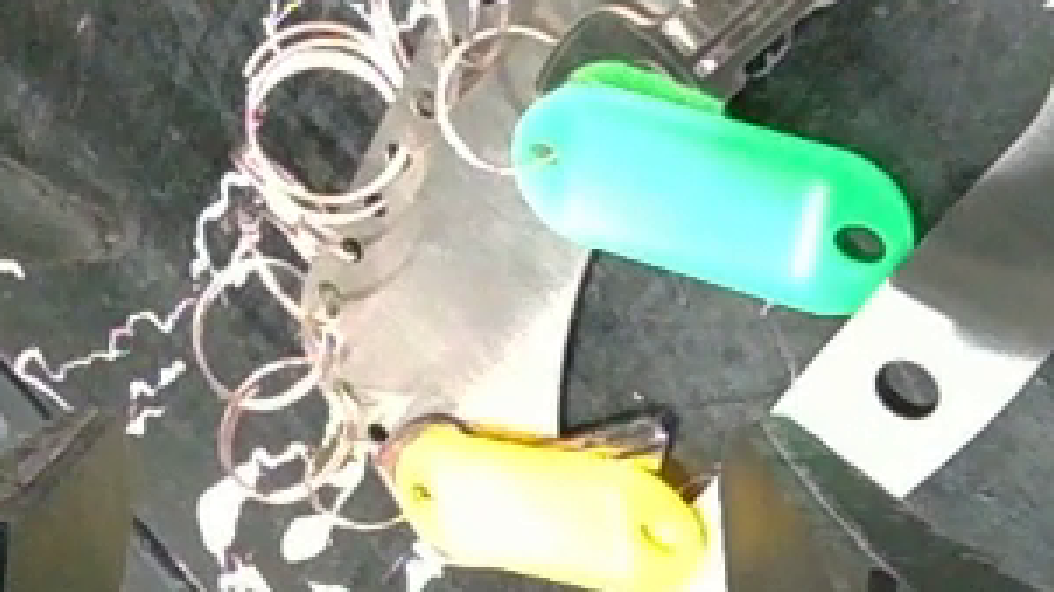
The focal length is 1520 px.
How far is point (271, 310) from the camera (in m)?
0.242
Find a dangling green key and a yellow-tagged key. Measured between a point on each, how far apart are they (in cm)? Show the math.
Dangling green key: pixel (695, 194), depth ≈ 17.8 cm
Yellow-tagged key: pixel (572, 513), depth ≈ 21.4 cm
Gap across the image ≈ 4.5 cm
Depth gap = 21.4 − 17.8 = 3.6 cm
Total distance = √(gap across the image² + depth gap²) = √(4.5² + 3.6²) = 5.8 cm
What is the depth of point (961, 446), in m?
0.178
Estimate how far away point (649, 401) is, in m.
0.205
